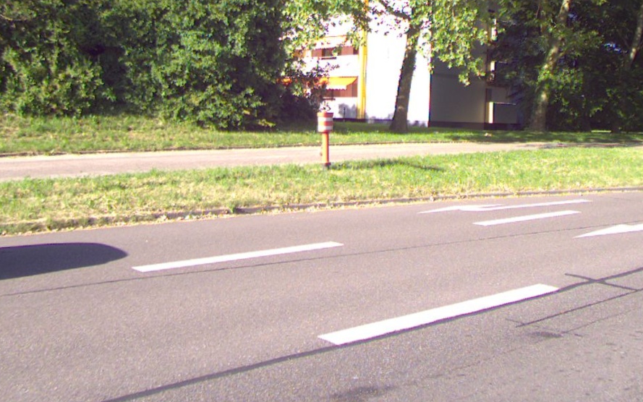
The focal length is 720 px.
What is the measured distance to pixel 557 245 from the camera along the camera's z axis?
959 centimetres

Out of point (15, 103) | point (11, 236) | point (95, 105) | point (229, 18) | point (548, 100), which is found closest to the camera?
point (11, 236)

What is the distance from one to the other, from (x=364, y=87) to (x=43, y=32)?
30063 millimetres

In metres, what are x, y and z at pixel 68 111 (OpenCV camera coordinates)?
(-7.12, -2.40, 19.63)

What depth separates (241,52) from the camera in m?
22.3

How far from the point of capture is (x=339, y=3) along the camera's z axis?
68.1ft

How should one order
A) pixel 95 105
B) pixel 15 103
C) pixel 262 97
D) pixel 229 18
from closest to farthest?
1. pixel 15 103
2. pixel 95 105
3. pixel 229 18
4. pixel 262 97

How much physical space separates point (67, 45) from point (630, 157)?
54.8ft

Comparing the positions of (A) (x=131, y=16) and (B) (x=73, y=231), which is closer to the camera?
(B) (x=73, y=231)

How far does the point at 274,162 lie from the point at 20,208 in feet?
20.8

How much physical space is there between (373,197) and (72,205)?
562 cm

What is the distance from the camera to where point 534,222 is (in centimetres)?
1159

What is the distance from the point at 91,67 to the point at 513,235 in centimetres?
1382

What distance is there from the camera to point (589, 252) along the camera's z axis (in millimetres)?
9045

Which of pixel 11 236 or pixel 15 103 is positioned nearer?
pixel 11 236

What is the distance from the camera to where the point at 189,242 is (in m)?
8.97

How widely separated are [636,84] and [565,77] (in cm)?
380

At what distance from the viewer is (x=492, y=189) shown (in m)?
15.5

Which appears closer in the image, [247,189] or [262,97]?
[247,189]

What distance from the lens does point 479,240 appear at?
9621 millimetres

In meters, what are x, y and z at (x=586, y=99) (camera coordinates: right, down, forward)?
(13.83, -5.19, 38.19)

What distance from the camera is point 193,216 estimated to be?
11.1 metres

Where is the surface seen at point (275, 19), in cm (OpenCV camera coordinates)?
(-154, -580, 2343)
